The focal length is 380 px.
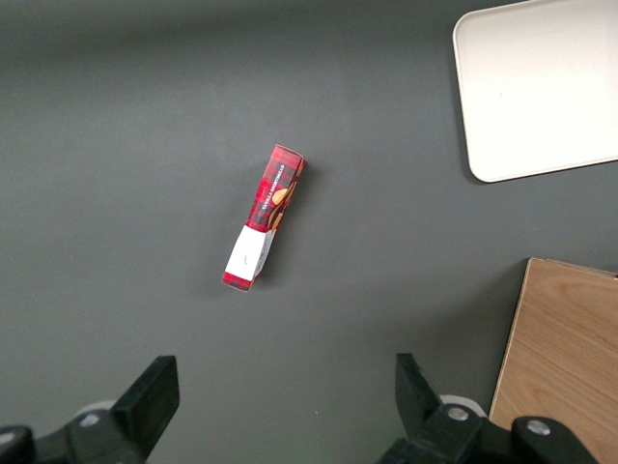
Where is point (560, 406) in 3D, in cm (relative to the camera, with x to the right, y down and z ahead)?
(33.7, 22.9, 50.5)

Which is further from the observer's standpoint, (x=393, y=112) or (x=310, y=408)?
(x=310, y=408)

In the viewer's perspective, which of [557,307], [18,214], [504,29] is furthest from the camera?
[18,214]

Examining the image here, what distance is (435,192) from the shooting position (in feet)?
2.03

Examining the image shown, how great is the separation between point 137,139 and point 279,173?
10.42 inches

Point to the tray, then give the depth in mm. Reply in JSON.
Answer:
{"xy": [541, 87], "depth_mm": 597}

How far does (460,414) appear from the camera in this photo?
10.1 cm

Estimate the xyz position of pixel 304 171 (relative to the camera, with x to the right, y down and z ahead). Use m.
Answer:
(-0.012, -0.107, 0.615)

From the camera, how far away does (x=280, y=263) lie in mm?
633

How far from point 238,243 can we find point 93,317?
325 mm

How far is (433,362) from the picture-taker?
2.138 ft

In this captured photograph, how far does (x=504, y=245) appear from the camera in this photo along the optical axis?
24.70 inches

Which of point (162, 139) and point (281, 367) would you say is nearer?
point (162, 139)

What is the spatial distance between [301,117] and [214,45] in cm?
17.7

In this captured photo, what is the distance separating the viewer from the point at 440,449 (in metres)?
0.09

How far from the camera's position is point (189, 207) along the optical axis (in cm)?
62.2

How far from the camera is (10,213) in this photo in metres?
0.62

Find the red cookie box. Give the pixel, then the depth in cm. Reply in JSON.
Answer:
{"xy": [263, 217], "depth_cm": 52.3}

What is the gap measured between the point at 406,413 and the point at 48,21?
0.76 meters
